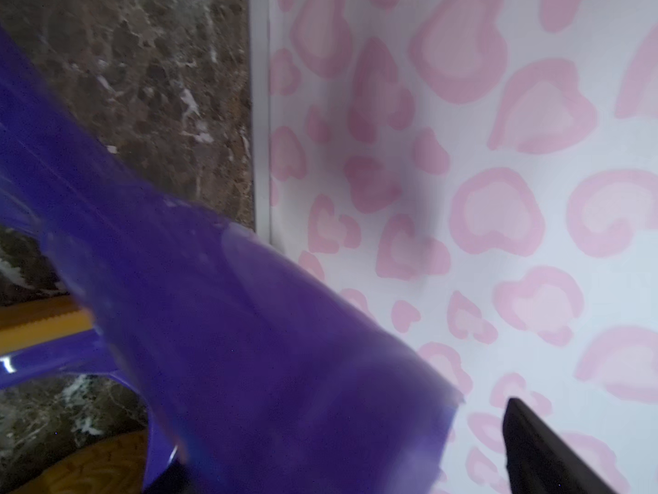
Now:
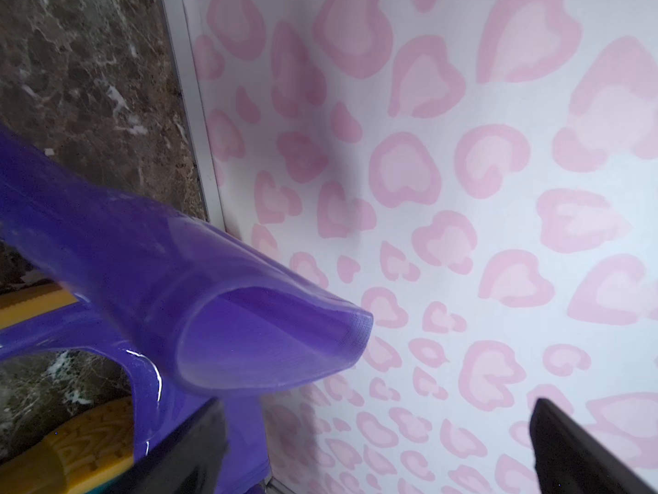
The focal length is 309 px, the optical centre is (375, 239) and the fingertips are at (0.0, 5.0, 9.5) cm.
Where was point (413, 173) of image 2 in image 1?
[507, 216]
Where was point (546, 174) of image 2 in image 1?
out of view
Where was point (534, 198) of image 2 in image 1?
out of view
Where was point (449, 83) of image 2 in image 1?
[574, 116]
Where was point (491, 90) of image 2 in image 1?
[634, 127]
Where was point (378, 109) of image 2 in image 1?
[474, 139]
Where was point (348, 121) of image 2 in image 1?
[434, 150]
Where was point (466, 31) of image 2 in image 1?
[608, 56]
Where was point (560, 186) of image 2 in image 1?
out of view
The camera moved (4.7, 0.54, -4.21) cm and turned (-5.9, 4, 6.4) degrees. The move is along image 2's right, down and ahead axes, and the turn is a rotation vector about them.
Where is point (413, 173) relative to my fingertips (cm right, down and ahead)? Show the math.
In image 1: (507, 216)
Lens distortion: small
With the camera's turn undone = (507, 216) rotated by (5.9, -4, -6.4) degrees = (479, 171)
Parallax in x = 479 - 413 = 66 px
Pixels from centre = 479 - 375 = 104 px
Depth = (focal length × move right - pixels from centre × move ahead) / parallax = (309 × 4.7 - 104 × (-4.21)) / 66 = (1452.3 - (-437.84)) / 66 = 1890.14 / 66 = 28.6 cm
Right of the camera ≈ 3.5 cm
Down from the camera ≈ -5.7 cm
Offset = (right, down, depth) - fingertips = (3.5, -5.7, 28.6) - (0.0, 5.0, 9.5) = (3.5, -10.7, 19.1) cm
If I closed now, would that point be between the fingertips? no
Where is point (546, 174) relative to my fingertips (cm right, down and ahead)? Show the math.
In image 1: out of view, so can't triangulate
Depth by eye ≈ 23.6 cm
Right of the camera ≈ 13.1 cm
Down from the camera ≈ -4.7 cm
Offset = (right, down, depth) - fingertips = (13.1, -4.7, 23.6) - (0.0, 5.0, 9.5) = (13.1, -9.7, 14.1) cm
If I closed now, would that point be between the fingertips? no
